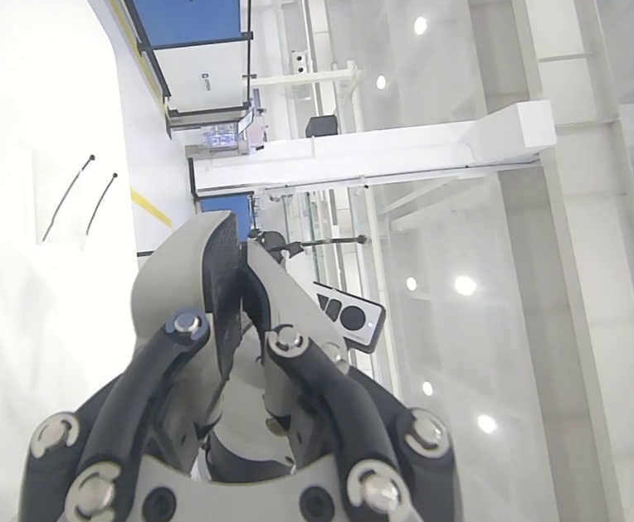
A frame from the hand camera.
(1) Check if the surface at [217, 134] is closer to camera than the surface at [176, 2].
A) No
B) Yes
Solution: A
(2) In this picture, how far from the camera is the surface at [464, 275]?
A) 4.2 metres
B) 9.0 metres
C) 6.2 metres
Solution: A
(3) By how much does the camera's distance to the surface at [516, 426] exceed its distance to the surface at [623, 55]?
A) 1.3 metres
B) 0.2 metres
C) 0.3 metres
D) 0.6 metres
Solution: D
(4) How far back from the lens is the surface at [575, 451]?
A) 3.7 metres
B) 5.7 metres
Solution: A
